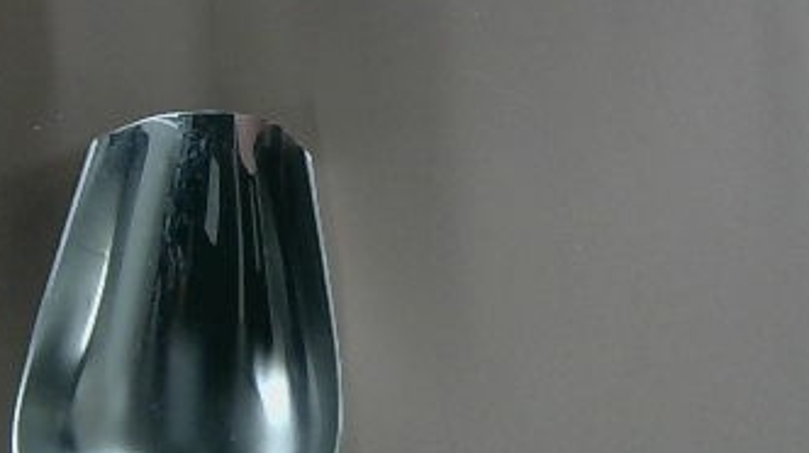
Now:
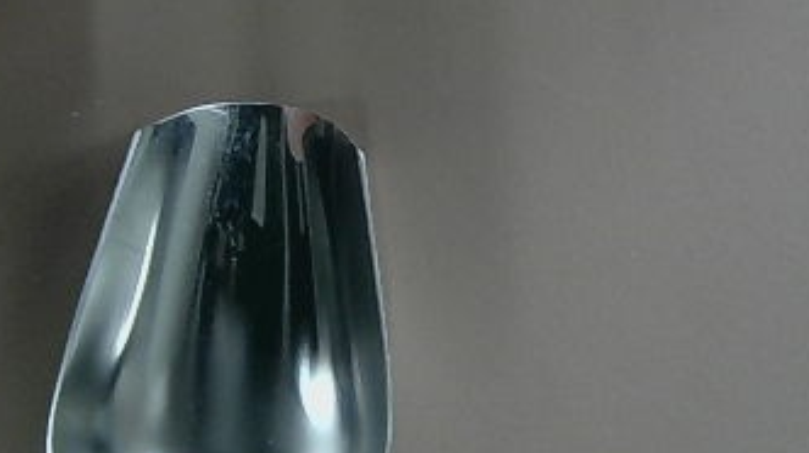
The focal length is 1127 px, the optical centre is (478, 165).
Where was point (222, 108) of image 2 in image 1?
[176, 118]
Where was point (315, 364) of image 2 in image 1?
[269, 360]
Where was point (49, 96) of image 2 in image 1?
[13, 111]
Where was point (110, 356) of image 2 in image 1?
[73, 357]
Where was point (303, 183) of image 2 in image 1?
[254, 187]
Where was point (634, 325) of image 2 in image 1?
[579, 314]
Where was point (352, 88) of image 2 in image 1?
[301, 95]
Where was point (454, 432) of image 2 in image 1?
[409, 422]
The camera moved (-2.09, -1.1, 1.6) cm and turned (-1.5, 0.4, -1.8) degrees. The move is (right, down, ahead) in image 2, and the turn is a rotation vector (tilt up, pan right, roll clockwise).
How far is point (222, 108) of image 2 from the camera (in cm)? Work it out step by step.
Same point in image 1: (176, 118)
Lens distortion: small
Without the rotation = (176, 118) rotated by (1.5, -0.4, 1.8) degrees = (169, 79)
Shift in x = 169 - 222 = -53 px
Pixels from centre = 169 - 478 = -309 px
Depth = (focal length * move right - pixels from centre * move ahead) / shift = (1127 * (-2.09) - (-309) * 1.6) / (-53) = (-2355.43 - (-494.4)) / (-53) = -1861.03 / (-53) = 35.1 cm
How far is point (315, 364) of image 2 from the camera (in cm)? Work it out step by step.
Same point in image 1: (269, 360)
Lens distortion: small
Without the rotation = (269, 360) rotated by (1.5, -0.4, 1.8) degrees = (256, 323)
Shift in x = 256 - 315 = -59 px
Pixels from centre = 256 - 478 = -222 px
Depth = (focal length * move right - pixels from centre * move ahead) / shift = (1127 * (-2.09) - (-222) * 1.6) / (-59) = (-2355.43 - (-355.2)) / (-59) = -2000.23 / (-59) = 33.9 cm
